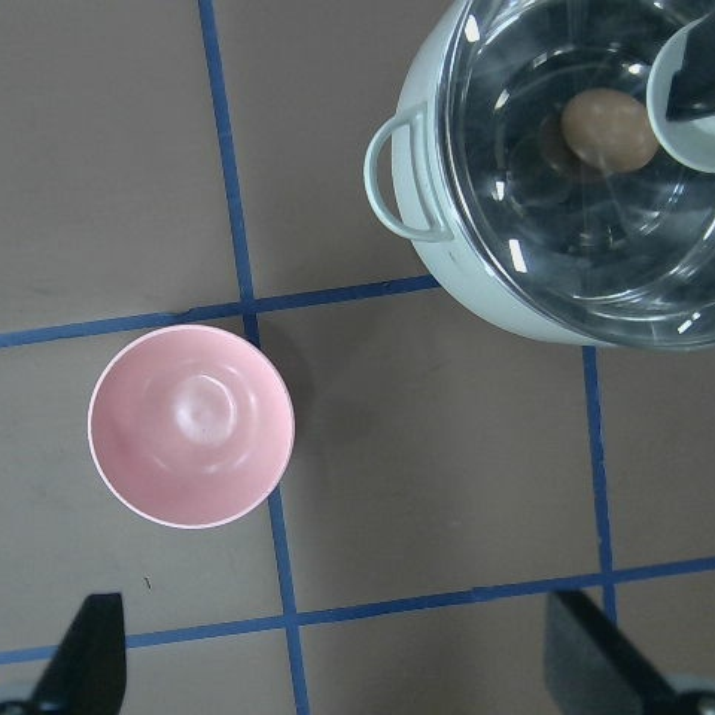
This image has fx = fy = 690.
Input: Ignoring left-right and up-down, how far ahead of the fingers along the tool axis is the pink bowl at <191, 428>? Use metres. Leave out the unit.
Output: 0.335
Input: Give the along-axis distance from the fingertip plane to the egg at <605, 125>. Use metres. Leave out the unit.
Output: 0.273
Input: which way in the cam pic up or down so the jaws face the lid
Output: up
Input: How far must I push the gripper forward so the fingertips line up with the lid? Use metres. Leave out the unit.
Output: 0.285
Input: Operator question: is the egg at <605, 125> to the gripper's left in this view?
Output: no
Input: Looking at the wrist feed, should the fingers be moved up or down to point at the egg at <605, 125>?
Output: up
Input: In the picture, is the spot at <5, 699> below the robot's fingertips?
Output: yes
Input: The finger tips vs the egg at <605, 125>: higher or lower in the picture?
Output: lower
